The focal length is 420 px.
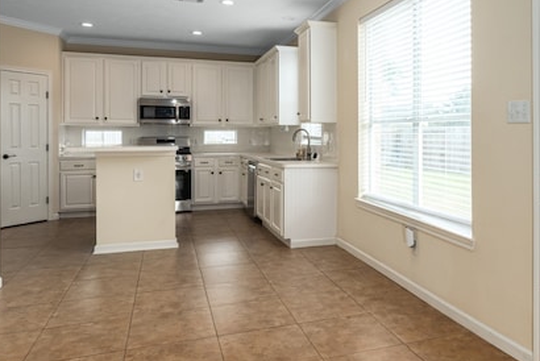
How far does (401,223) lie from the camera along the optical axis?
3401 millimetres

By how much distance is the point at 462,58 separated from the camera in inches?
106

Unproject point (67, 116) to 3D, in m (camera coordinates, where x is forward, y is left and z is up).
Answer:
(6.57, 3.01, 0.98)

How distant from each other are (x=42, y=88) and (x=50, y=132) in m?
0.62

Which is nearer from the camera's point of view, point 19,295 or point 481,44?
point 481,44

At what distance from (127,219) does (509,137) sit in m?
3.79

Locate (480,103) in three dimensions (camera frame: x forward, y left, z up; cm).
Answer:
(248, -129, 47)

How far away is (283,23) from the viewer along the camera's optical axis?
223 inches

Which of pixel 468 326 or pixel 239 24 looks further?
pixel 239 24

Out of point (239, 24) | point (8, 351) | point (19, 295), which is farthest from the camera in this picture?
point (239, 24)

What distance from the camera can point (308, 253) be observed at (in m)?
4.45

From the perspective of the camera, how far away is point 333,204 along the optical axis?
4775 millimetres

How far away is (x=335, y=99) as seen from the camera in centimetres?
472

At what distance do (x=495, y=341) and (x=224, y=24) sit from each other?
493cm

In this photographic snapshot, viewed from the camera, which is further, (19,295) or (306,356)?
(19,295)

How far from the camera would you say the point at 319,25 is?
463cm

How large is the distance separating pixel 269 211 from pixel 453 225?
272 centimetres

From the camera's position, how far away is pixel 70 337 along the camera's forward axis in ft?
9.01

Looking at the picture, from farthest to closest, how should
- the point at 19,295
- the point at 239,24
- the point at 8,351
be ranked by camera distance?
1. the point at 239,24
2. the point at 19,295
3. the point at 8,351

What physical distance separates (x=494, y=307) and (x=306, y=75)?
10.4 feet

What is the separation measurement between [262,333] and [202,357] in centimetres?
42

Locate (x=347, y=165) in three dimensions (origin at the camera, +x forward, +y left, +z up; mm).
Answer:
(4469, -827, 167)

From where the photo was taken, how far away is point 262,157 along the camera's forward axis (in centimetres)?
610
